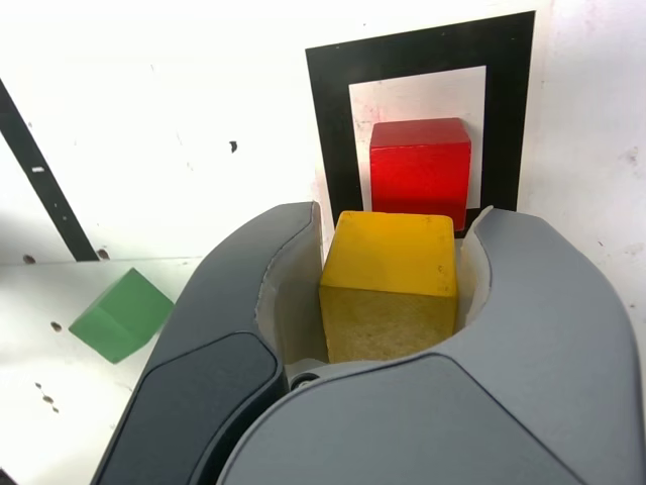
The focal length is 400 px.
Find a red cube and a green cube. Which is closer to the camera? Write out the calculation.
Red cube: at (420, 167), depth ≈ 15.9 cm
Green cube: at (122, 313), depth ≈ 24.9 cm
Compare the depths: 15.9 < 24.9
Closer: red cube
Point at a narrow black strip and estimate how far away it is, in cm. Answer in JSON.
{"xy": [41, 171], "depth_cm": 24.2}
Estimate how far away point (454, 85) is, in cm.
17.9
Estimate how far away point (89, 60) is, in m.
0.200
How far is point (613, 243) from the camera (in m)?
0.205
